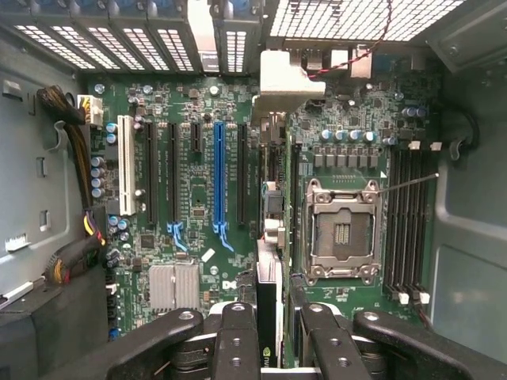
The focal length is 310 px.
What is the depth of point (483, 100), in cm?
24.6
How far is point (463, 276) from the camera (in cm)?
26.5
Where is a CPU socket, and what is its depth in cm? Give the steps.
Location: (341, 226)
Edge pixels: (339, 277), (341, 190)
Span in the image = √((341 − 339)² + (277 − 190)²) = 87 px
Actual span ≈ 8.3 cm
Distance = focal length × actual span ÷ span in the image = 310 × 8.3 ÷ 87 = 29.6 cm
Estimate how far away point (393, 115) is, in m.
0.29
